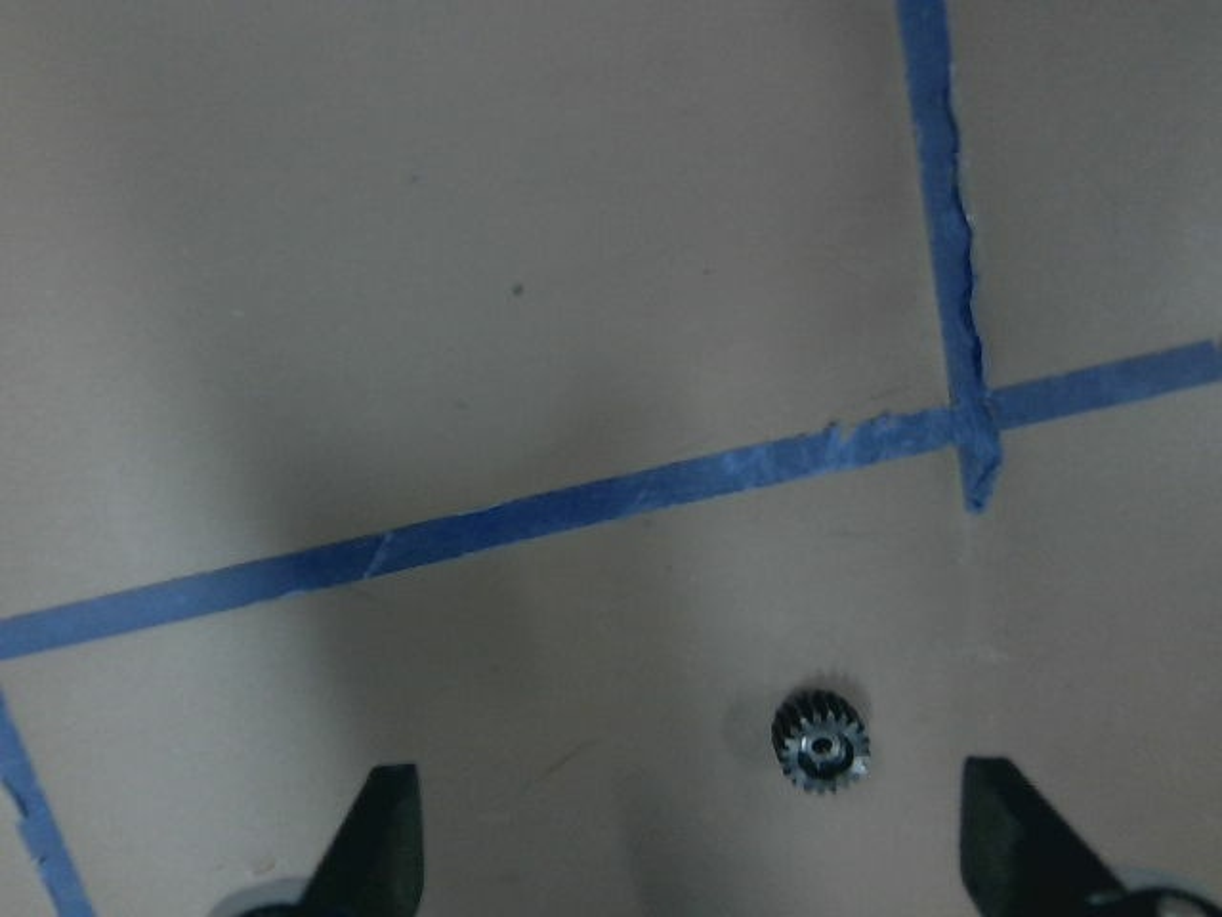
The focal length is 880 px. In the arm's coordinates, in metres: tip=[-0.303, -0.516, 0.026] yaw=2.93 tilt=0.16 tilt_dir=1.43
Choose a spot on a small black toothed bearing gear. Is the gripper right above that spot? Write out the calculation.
Small black toothed bearing gear: pixel (821, 740)
Where the gripper would land: (671, 686)
Offset right in the image ≈ 0.034 m
Offset up in the image ≈ -0.014 m
Image right, in the arm's axes = (cos(yaw), sin(yaw)) = (cos(2.93), sin(2.93)) = (-0.978, 0.210)
Image up, in the arm's axes = (-sin(yaw), cos(yaw)) = (-0.210, -0.978)
Move = offset right × image right + offset up × image up = 0.034 × (-0.978, 0.210) + (-0.014) × (-0.210, -0.978) = (-0.030, 0.021) m
Target = tip + move = (-0.303, -0.516) + (-0.030, 0.021) = (-0.333, -0.495) m
Length of the move = √((-0.030)² + 0.021²) = 0.037 m
Lined up (within 0.02 m)? 0.037 ≥ 0.02, so no
